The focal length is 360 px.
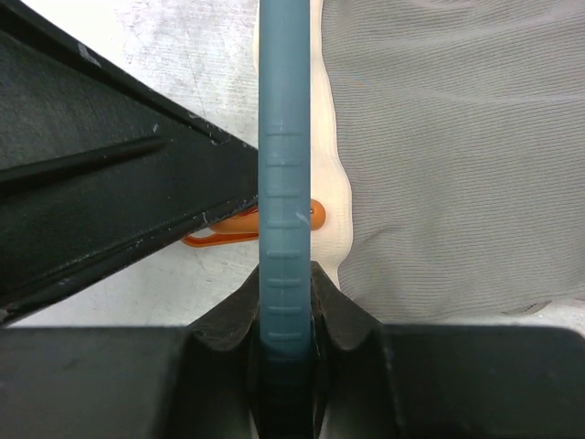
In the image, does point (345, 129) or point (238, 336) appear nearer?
point (238, 336)

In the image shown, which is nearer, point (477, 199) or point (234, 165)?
point (234, 165)

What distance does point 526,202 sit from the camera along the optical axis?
176 millimetres

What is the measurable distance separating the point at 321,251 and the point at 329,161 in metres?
0.047

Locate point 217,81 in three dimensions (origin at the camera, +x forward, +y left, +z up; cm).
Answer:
(21.9, 4.5, 8.3)

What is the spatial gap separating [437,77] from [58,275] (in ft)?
0.645

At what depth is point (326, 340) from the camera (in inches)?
2.57

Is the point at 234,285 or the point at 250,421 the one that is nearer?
the point at 250,421

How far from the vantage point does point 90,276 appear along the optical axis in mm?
74

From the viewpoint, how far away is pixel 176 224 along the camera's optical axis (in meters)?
0.089

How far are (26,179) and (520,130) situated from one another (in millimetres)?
206

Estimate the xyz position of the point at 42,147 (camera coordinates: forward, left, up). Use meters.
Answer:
(0.074, 0.051, 0.015)

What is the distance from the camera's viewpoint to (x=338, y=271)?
0.187 metres

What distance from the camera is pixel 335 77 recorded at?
0.205 metres

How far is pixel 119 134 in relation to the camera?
0.274 feet

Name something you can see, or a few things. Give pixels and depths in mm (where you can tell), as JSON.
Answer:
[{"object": "cloth", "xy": [457, 165], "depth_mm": 185}, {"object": "peg", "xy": [228, 233]}]

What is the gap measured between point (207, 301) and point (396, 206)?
11.4 cm

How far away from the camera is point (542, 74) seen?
0.184 m
